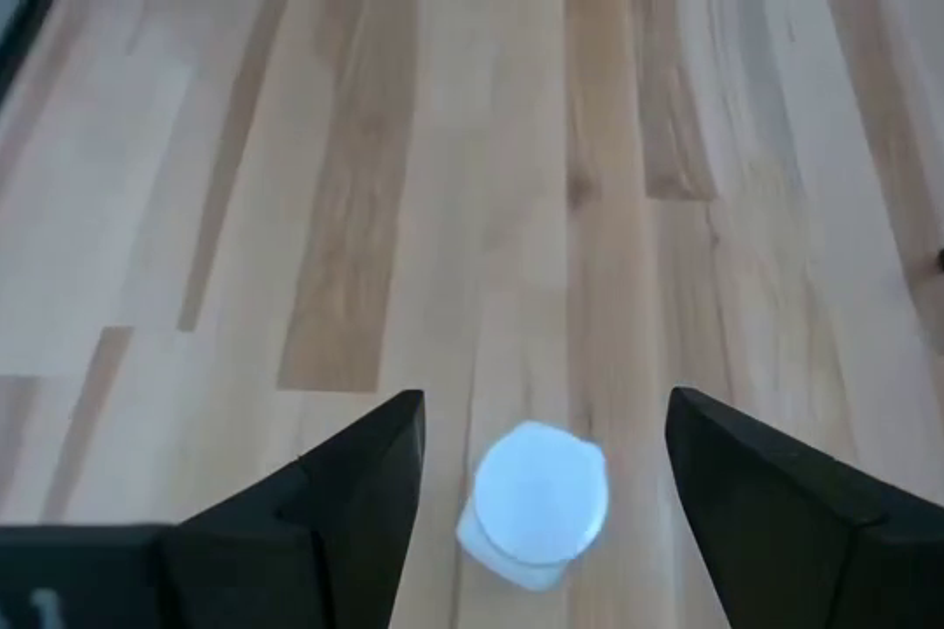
The estimated width of the white bottle at (537,505) is 0.04 metres.
In camera coordinates, the white bottle at (537,505) has a depth of 0.16 metres.
